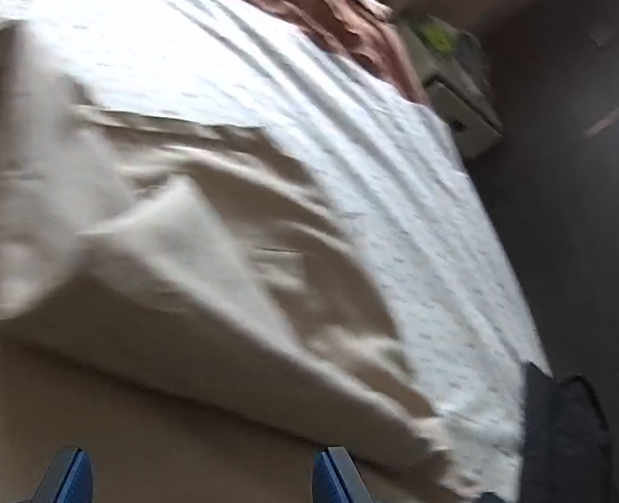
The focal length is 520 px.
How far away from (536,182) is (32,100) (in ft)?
5.08

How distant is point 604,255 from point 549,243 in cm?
18.5

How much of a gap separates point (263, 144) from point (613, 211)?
1.34 meters

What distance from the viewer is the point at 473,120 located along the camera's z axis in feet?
5.05

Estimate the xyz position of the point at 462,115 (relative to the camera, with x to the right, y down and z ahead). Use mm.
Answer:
(488, -427, 1524)

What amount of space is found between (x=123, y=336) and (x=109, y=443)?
2.04 inches

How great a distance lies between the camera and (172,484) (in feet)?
0.68

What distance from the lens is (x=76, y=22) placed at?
1.274 feet

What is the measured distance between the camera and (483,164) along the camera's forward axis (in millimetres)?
1655

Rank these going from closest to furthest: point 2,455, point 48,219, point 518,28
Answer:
1. point 2,455
2. point 48,219
3. point 518,28

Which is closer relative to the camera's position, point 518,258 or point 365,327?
point 365,327

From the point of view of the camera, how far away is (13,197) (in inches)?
8.09

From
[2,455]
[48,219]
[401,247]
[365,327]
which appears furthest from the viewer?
[401,247]

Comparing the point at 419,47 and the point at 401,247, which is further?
the point at 419,47

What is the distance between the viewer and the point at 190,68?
46.2 centimetres

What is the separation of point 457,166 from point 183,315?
2.428 ft

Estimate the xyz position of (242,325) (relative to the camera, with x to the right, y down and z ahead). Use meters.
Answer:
(-0.028, 0.031, 0.212)

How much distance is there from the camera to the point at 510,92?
5.337 ft

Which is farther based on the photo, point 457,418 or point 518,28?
point 518,28

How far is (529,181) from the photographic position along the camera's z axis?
5.024ft

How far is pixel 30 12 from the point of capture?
0.35 meters

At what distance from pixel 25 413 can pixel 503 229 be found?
5.155 feet

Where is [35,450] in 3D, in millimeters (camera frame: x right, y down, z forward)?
(-109, 80, 174)
